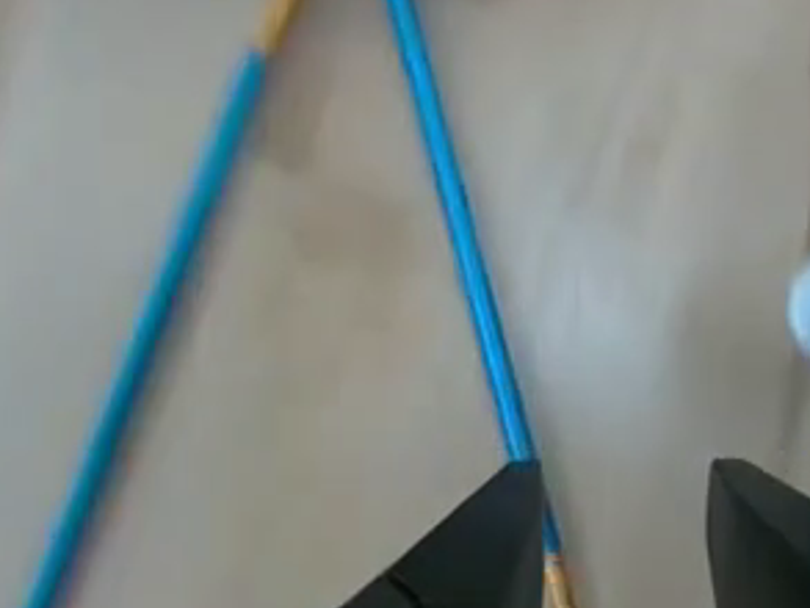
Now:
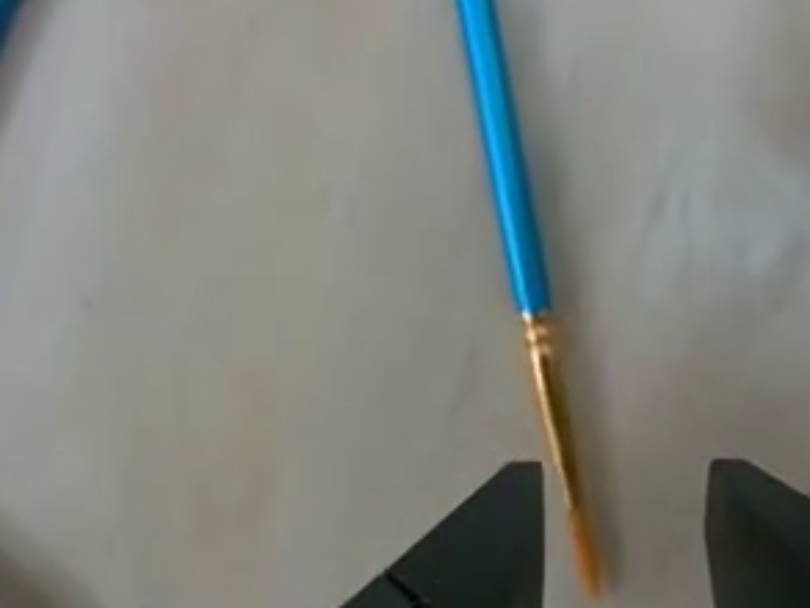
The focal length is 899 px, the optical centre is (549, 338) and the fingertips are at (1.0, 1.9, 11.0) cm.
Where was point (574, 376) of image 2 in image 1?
[578, 591]
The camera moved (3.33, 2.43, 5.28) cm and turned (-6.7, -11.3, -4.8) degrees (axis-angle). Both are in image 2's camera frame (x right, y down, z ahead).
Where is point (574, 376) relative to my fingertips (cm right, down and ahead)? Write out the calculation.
Match in image 1: (578, 591)
Lens distortion: small
Corrected for the turn = (578, 591) rotated by (6.7, 11.3, 4.8) degrees = (739, 494)
Parallax in x = 739 - 574 = 165 px
Pixels from centre = 739 - 549 = 190 px
Depth = (focal length * move right - pixels from centre * move ahead) / parallax = (899 * 3.33 - 190 * 5.28) / 165 = (2993.67 - 1003.2) / 165 = 1990.47 / 165 = 12.1 cm
Right of the camera = (x - centre x) * depth / focal length = (574 - 549) * 12.1 / 899 = 0.3 cm
Down from the camera = (y - centre y) * depth / focal length = (376 - 338) * 12.1 / 899 = 0.5 cm
From the fingertips = (right, down, depth) - fingertips = (0.3, 0.5, 12.1) - (1.0, 1.9, 11.0) = (-0.7, -1.4, 1.1) cm
Between the fingers? no
